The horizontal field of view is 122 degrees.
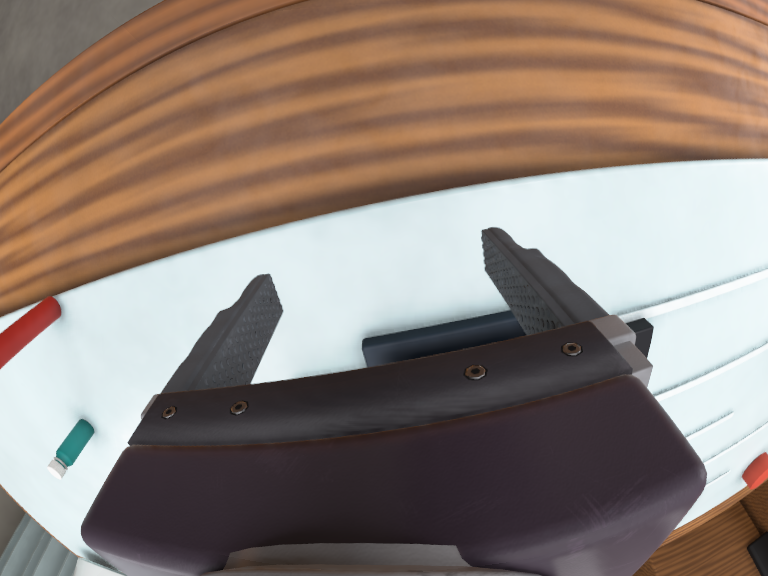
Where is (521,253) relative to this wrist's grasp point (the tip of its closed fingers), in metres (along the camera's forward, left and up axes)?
(-0.048, -0.058, 0.006)

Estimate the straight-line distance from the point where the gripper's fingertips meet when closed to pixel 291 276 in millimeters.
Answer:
99

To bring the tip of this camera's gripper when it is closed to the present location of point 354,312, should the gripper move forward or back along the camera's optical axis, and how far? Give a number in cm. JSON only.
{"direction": "forward", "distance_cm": 8.8}

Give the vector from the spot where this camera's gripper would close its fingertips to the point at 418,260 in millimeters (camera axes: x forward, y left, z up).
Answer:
(71, -28, 11)

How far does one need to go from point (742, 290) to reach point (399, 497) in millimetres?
470

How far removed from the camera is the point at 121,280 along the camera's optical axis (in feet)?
0.853

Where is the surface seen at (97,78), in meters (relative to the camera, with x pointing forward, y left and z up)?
(0.204, 0.246, 0.180)

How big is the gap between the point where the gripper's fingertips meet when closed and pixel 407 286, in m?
0.082

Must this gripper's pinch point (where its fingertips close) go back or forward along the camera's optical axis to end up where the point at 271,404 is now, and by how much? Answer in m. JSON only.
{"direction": "back", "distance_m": 0.115}

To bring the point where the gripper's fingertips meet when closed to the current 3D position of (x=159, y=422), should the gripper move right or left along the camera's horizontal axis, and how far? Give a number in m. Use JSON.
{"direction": "left", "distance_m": 0.050}

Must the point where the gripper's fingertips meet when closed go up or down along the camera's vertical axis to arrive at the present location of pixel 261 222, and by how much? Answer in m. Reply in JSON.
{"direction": "up", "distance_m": 0.043}

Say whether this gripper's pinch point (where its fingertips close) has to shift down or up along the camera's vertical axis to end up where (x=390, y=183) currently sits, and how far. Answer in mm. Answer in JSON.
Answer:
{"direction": "up", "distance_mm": 69}

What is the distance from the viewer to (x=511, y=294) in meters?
0.142

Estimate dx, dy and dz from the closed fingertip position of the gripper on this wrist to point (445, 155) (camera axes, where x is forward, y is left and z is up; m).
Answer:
(0.065, -0.048, 0.089)

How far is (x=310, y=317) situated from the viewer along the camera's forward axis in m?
0.276

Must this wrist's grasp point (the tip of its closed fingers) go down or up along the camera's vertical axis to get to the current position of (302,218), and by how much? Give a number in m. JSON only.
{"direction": "up", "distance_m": 0.045}

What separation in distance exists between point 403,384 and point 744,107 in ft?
1.493

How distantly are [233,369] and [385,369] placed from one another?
7.8 centimetres

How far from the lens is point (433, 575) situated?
0.030 m

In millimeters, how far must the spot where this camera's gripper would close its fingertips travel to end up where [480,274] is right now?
106
